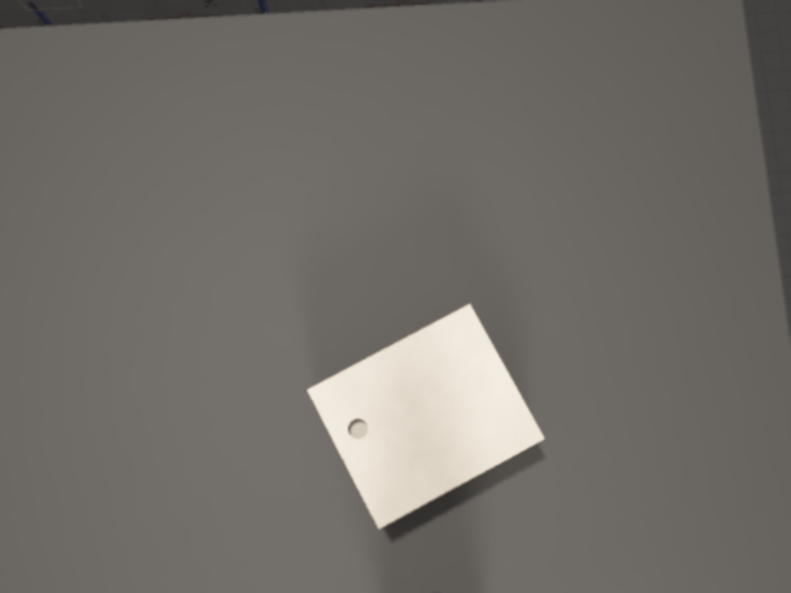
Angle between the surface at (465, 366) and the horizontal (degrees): 0
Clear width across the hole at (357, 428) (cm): 1
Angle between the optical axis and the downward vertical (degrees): 10
